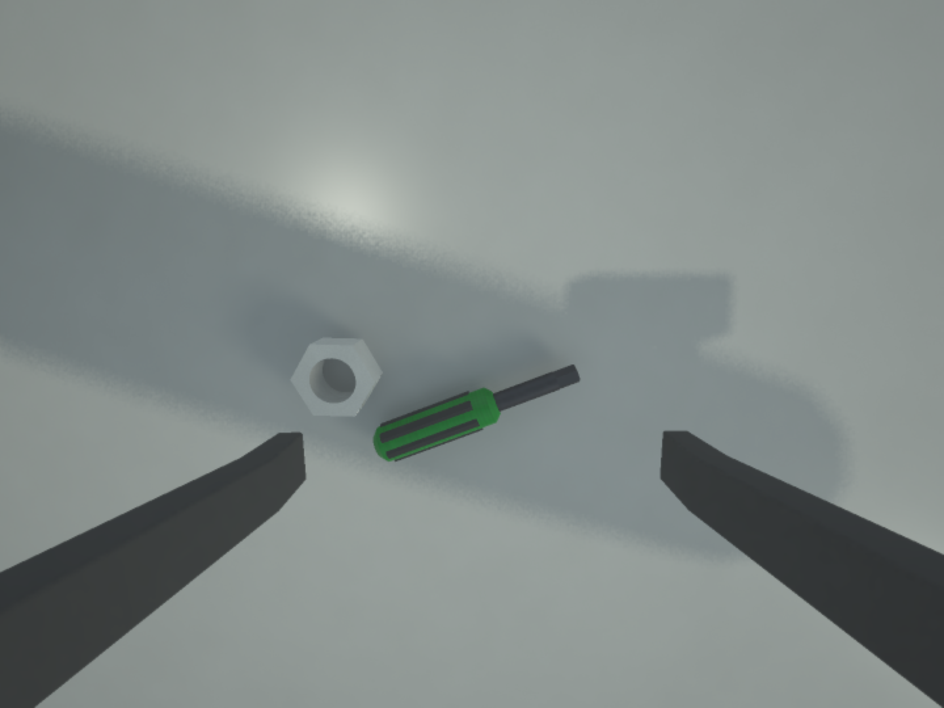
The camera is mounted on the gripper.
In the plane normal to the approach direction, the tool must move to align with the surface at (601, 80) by 4.9cm right and 13.0cm up.
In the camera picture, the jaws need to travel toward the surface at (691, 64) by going up.
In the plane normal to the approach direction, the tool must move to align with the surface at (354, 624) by 6.7cm left and 13.3cm down.
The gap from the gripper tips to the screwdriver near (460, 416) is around 6.8cm.
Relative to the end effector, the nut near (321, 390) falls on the left.
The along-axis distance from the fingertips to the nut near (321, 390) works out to 7.5cm.
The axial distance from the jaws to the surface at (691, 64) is 8.0cm.
